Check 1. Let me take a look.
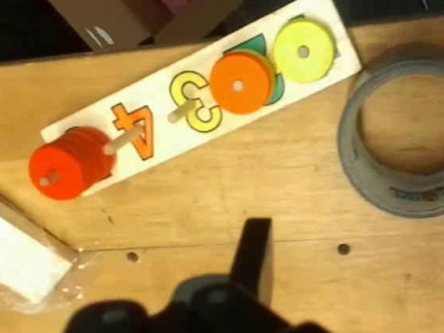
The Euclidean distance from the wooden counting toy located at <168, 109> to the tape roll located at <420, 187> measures 17 cm.
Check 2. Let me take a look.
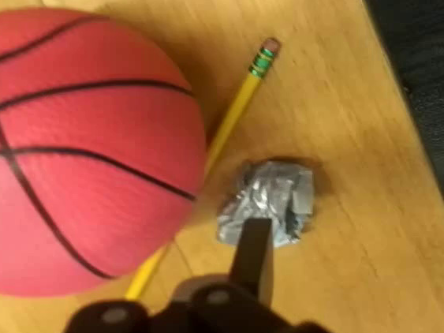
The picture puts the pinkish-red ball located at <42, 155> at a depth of 21 cm.
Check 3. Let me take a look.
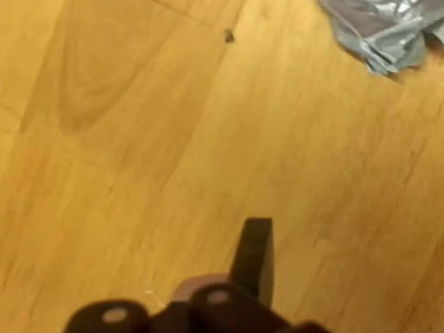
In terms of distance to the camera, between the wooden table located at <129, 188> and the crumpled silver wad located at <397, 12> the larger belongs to the wooden table.
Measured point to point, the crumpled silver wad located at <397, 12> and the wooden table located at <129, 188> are 15 cm apart.
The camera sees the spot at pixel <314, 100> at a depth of 25 cm.
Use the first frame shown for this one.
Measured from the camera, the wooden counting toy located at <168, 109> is 38 cm away.
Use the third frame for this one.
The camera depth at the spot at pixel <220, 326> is 11 cm.
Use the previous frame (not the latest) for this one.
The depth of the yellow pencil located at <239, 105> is 28 cm.
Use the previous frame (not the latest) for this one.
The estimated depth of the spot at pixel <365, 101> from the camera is 27 cm.
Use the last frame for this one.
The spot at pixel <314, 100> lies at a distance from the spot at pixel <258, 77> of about 3 cm.
